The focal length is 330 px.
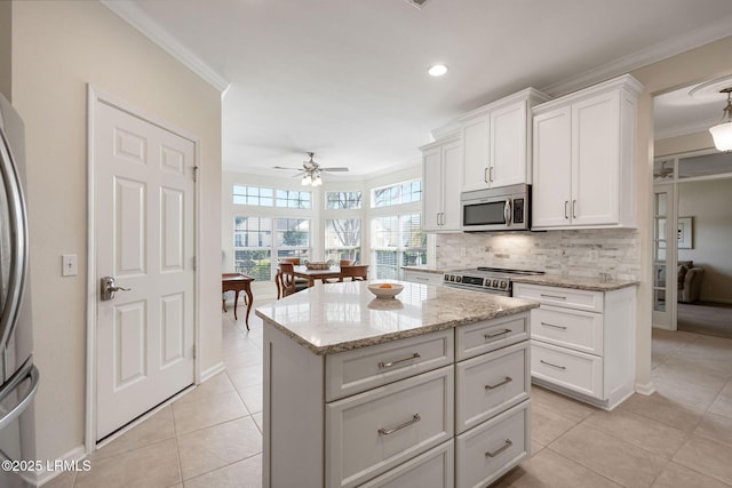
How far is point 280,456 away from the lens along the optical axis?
1.37 meters

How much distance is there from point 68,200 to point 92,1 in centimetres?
118

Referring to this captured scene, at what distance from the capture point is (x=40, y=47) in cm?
166

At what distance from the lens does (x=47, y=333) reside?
170 cm

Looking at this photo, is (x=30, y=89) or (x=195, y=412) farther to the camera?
(x=195, y=412)

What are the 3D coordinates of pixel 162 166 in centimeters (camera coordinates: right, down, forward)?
(-151, -58, 243)

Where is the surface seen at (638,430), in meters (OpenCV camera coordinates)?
(1.83, 1.25, 2.19)

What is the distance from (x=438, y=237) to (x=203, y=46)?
3.38 metres

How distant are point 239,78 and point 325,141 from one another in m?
2.04

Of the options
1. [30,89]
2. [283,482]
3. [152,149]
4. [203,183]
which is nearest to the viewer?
[283,482]

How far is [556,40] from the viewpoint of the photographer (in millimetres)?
2424

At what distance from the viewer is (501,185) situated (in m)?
3.26

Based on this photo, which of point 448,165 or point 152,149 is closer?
point 152,149

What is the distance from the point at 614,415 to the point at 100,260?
11.9 feet

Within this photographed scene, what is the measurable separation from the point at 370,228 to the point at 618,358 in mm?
5525

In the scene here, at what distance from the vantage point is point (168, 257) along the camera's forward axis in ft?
8.17

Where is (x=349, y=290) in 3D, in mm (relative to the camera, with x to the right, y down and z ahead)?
(-108, 304, 2117)

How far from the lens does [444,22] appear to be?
2.23 meters

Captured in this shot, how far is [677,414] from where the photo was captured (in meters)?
2.38

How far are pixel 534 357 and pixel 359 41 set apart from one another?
2.93 m

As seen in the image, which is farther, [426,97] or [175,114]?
[426,97]

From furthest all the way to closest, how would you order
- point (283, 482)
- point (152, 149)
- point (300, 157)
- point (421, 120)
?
point (300, 157), point (421, 120), point (152, 149), point (283, 482)

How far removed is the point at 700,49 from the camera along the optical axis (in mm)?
2377
